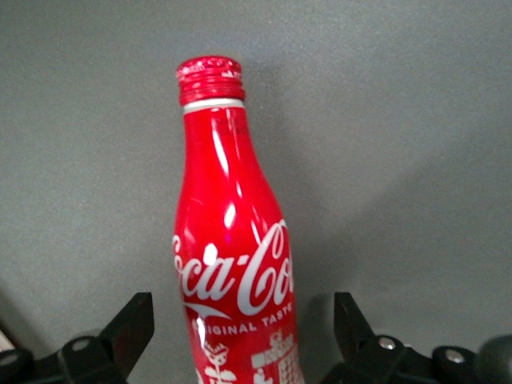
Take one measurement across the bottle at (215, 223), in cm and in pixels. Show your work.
Actual size ~ 4.4 cm
Endpoints: (175, 227), (281, 217)
Size in pixels = sqrt((281 - 175)**2 + (227 - 217)**2) = 106 px
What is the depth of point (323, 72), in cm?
15.6
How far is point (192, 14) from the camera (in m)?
0.15
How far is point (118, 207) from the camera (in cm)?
16.7
